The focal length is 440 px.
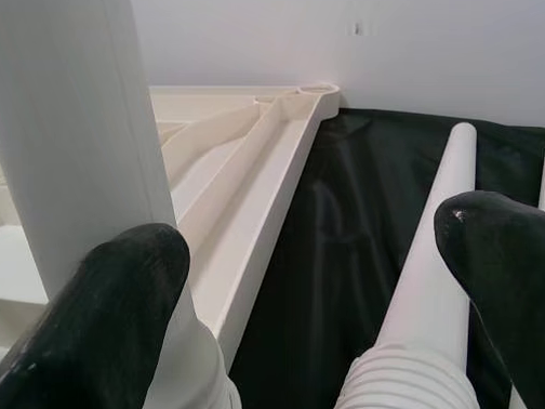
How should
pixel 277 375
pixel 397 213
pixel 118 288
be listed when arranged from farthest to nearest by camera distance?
1. pixel 397 213
2. pixel 277 375
3. pixel 118 288

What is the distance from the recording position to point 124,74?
0.087 metres

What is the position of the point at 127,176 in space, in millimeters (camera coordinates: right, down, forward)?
(-30, -6, 91)

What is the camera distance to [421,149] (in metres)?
0.467

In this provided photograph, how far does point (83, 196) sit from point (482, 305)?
81 millimetres

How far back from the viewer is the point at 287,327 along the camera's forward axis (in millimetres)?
251

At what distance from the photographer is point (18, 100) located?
7.7cm

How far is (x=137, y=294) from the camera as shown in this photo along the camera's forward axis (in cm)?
7.4

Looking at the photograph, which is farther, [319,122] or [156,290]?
[319,122]

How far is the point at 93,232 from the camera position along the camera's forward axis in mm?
89

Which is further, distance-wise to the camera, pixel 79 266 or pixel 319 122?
pixel 319 122

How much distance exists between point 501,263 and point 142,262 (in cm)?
6.3

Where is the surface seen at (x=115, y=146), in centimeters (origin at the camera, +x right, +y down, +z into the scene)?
(-3.1, -1.2, 8.7)

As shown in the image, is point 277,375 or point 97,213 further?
point 277,375

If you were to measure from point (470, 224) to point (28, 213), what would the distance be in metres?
0.087

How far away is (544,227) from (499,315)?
0.018 m

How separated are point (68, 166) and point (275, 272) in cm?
22.0

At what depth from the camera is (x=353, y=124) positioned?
535 millimetres

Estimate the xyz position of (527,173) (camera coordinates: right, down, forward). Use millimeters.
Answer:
(236, -29, 401)

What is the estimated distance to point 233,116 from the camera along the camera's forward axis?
49.6cm

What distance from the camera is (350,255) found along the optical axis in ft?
1.008

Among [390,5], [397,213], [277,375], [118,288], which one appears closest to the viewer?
[118,288]

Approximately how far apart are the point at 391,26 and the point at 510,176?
235mm
